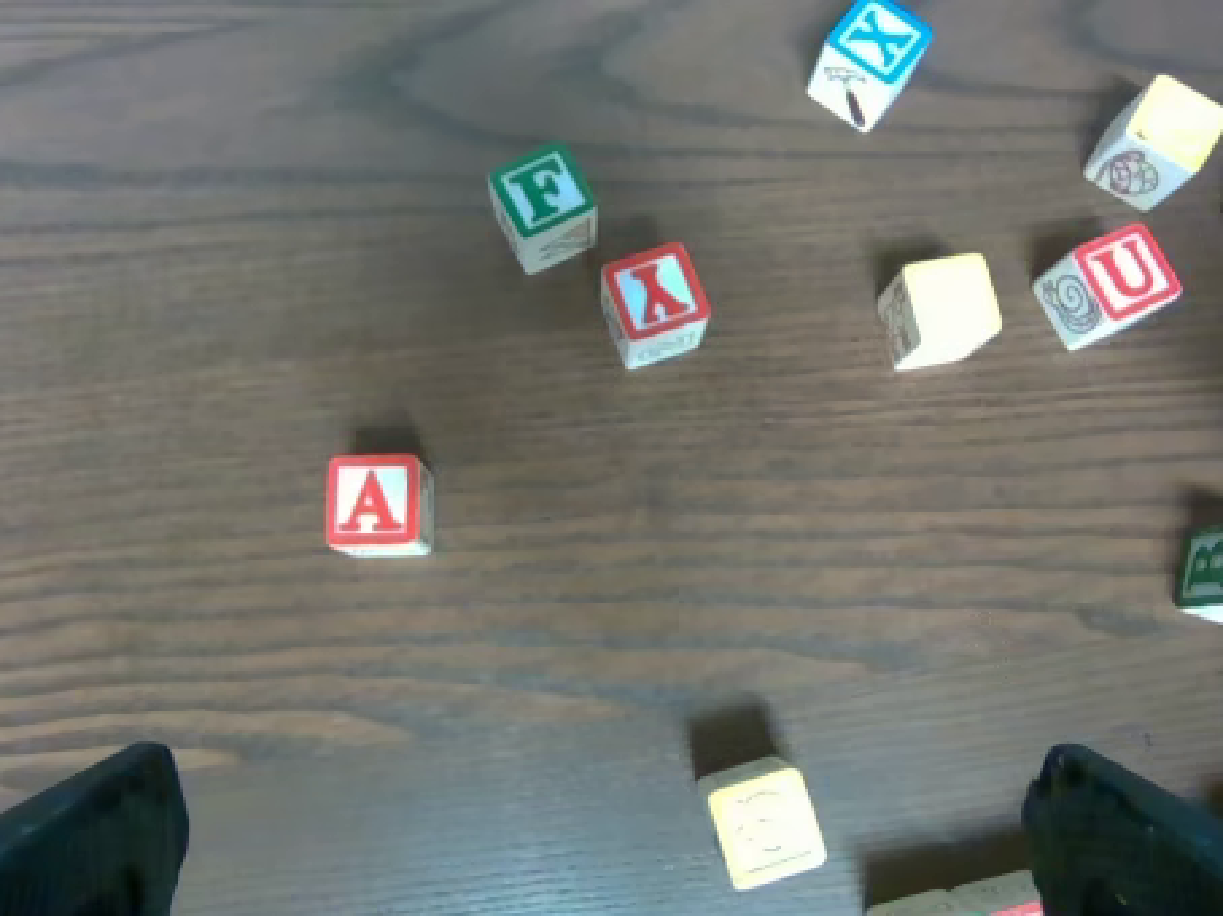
**Question:** Which side of the yellow-faced cube near (758, 793) is the inner side, facing the green-lettered cube near (542, 192), in the image, left or right?
**Answer:** left

**Question:** Dragging a cursor across the photo from the left edge to the right edge, which would it pass first, the green-lettered cube near (542, 192) or the yellow-faced cube near (758, 793)?
**Answer:** the green-lettered cube

